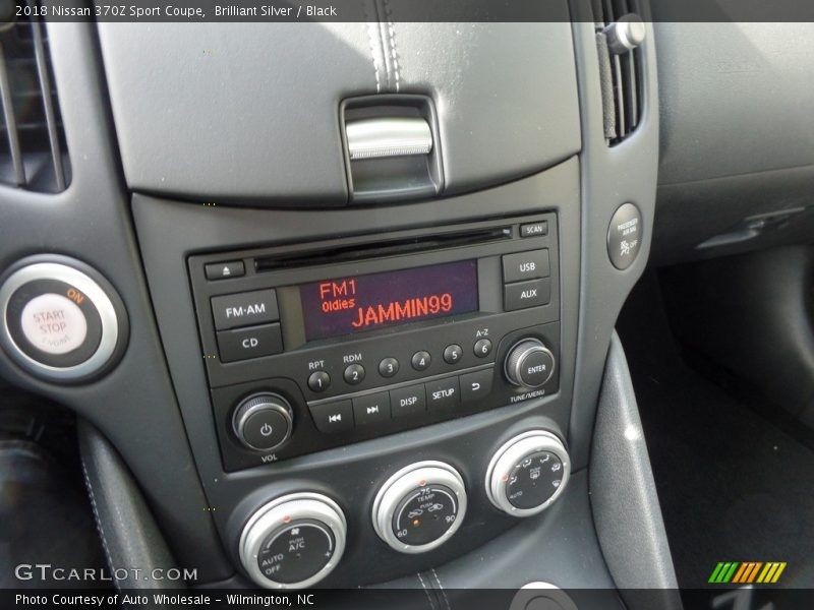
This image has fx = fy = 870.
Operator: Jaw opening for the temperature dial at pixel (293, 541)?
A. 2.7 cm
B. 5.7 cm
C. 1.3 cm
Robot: B.
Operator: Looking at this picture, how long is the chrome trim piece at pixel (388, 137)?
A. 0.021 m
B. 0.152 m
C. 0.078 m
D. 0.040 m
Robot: D.
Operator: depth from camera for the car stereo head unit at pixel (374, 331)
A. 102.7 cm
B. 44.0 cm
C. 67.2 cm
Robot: B.
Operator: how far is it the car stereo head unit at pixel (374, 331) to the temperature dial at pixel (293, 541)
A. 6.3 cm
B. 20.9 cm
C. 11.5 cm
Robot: C.
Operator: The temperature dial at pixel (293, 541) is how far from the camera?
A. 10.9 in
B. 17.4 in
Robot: B.
